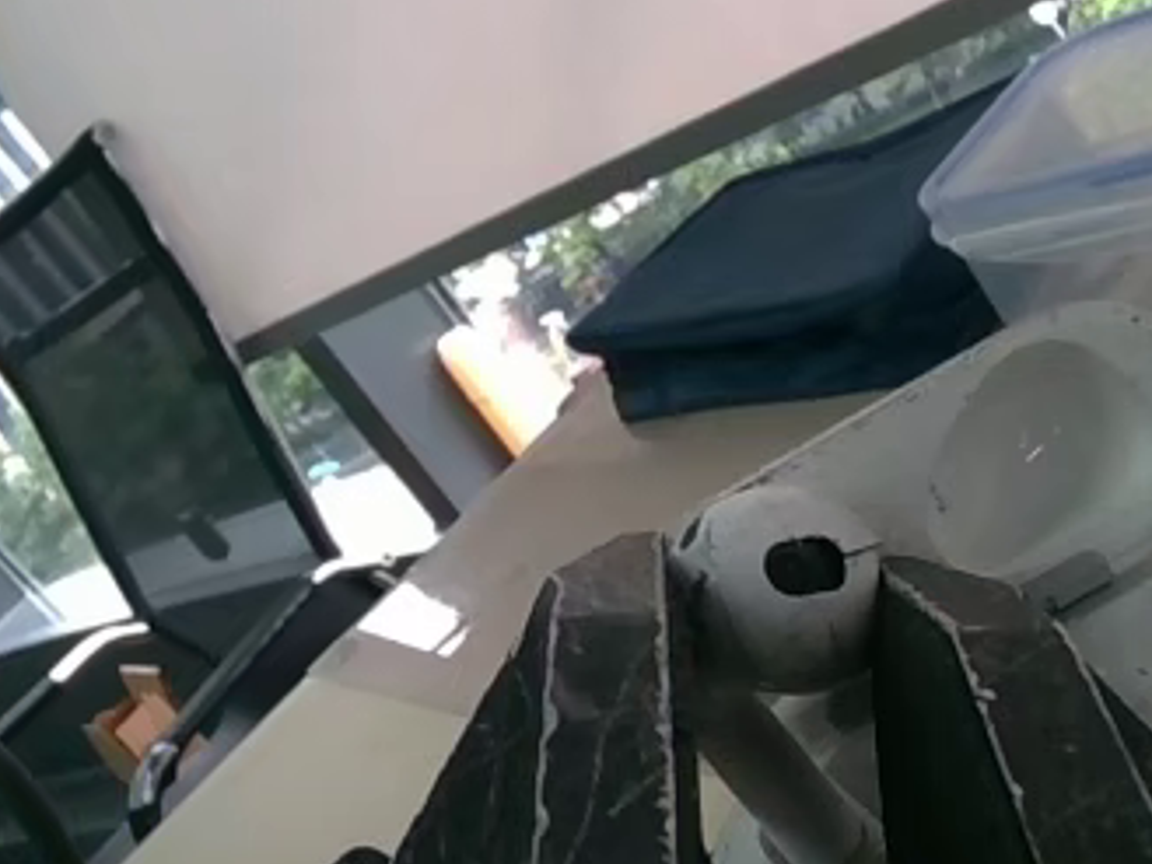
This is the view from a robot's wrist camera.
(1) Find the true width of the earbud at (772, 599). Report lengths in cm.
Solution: 1.2 cm
